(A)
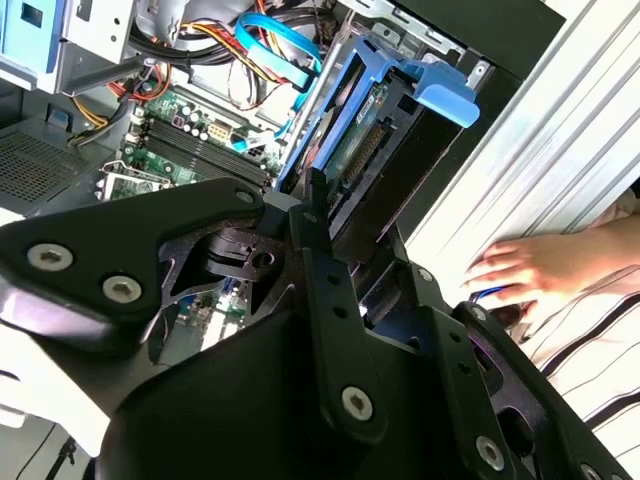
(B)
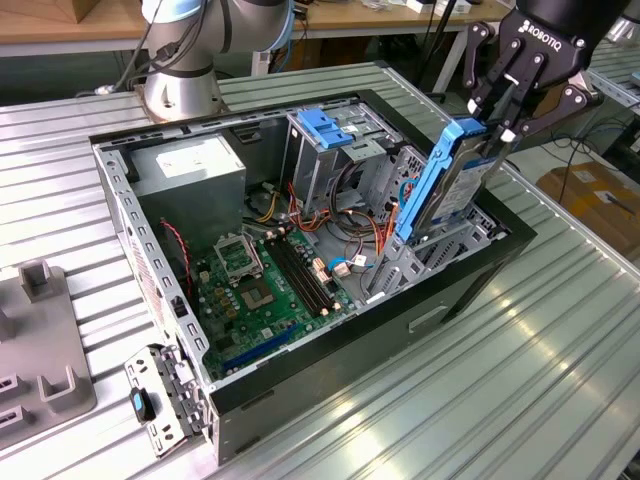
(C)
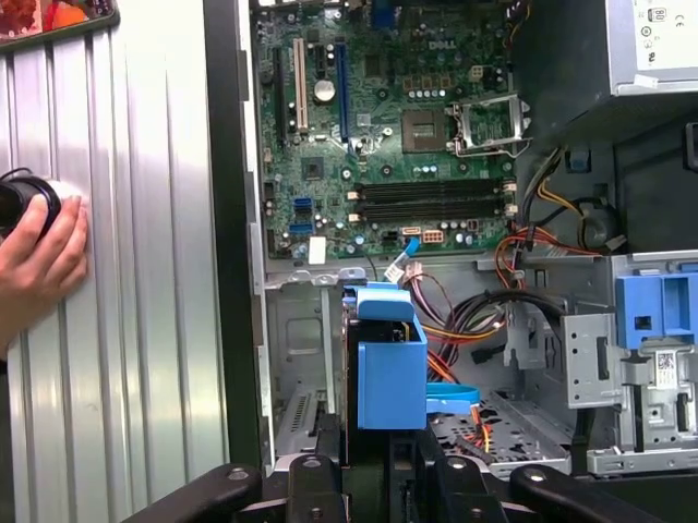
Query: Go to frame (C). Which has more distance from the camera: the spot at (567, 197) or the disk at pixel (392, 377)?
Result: the spot at (567, 197)
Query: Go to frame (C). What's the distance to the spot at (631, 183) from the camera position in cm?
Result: about 40.8 centimeters
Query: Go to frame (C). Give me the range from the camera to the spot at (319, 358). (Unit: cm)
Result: about 43.2 centimeters
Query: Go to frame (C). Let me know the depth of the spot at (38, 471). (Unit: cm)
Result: about 43.0 centimeters
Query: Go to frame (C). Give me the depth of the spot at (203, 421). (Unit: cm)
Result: about 43.5 centimeters
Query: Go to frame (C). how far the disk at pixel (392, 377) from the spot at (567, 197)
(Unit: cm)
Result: about 39.0 centimeters
